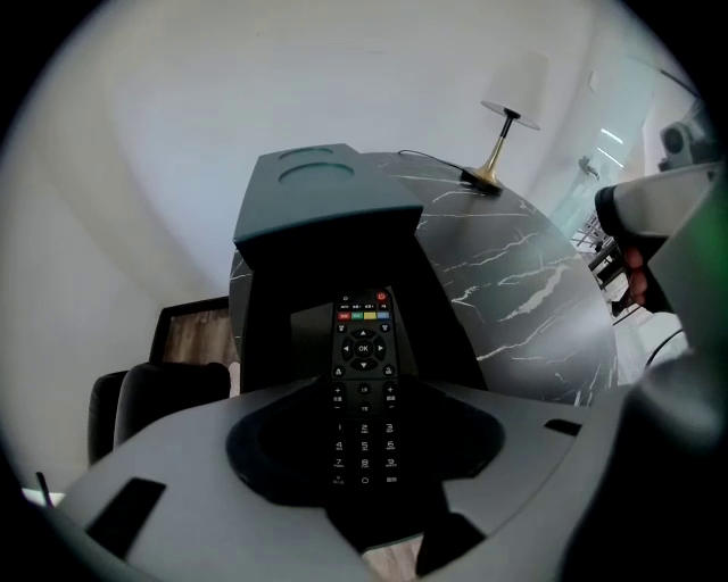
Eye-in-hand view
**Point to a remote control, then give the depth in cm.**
[363, 341], 10.7 cm

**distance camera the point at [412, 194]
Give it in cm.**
Approx. 14.1 cm

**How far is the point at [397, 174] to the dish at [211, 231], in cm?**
I don't see the dish anywhere in the frame.

